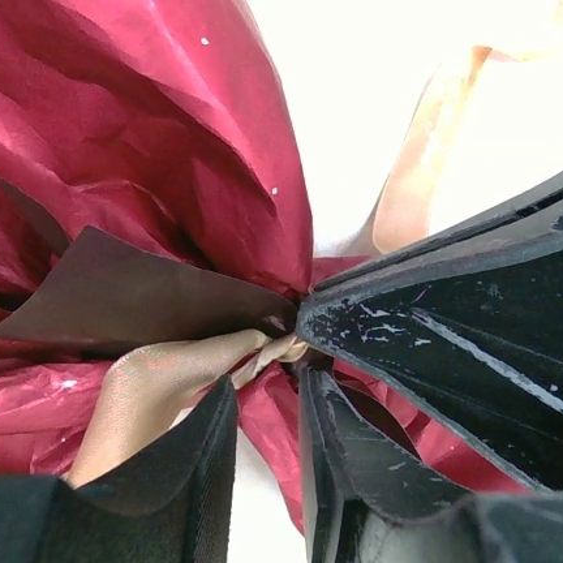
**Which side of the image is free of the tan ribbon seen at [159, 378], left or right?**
Right.

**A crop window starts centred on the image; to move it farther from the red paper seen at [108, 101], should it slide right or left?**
Right.

